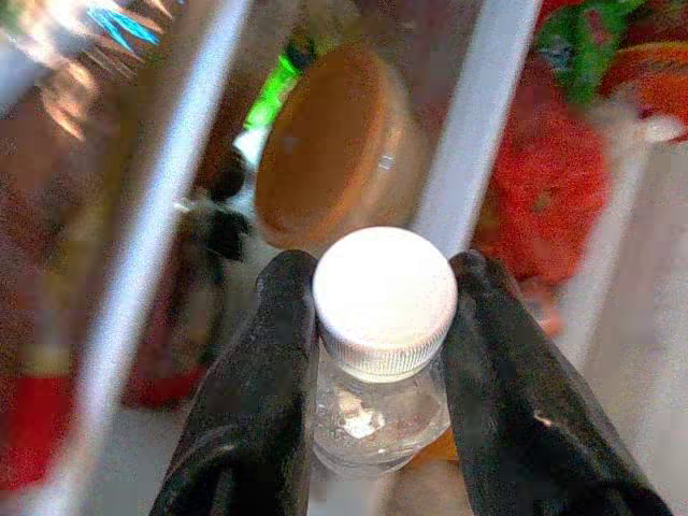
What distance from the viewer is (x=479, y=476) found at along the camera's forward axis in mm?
69

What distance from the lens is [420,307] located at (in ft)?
0.260

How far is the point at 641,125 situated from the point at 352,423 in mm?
383

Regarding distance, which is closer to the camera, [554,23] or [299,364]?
[299,364]

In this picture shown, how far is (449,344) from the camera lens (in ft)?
0.275

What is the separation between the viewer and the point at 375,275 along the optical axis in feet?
0.272

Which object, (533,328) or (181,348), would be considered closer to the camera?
(533,328)

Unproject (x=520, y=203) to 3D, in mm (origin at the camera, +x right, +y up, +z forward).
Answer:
(145, 44, 367)

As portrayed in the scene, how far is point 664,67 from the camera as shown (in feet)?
1.187

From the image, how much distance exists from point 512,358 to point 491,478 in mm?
18

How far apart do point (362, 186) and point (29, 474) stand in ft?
0.603

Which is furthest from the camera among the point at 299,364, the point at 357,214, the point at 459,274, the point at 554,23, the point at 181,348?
the point at 181,348

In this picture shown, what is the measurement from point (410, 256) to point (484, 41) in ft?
0.813

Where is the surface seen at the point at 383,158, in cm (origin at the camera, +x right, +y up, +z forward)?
(2.0, 5.4, 24.3)

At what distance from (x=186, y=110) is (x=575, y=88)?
32.2 cm

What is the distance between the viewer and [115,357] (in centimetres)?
13.5

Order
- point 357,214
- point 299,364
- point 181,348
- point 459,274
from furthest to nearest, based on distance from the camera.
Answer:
point 181,348
point 357,214
point 459,274
point 299,364

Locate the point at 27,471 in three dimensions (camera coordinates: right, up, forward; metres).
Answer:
(-0.089, -0.059, 0.121)

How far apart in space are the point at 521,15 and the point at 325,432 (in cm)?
26.6

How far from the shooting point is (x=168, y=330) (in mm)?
425

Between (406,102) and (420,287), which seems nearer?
(420,287)

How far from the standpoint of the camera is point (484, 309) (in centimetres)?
7.5

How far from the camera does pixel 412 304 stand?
0.080 m
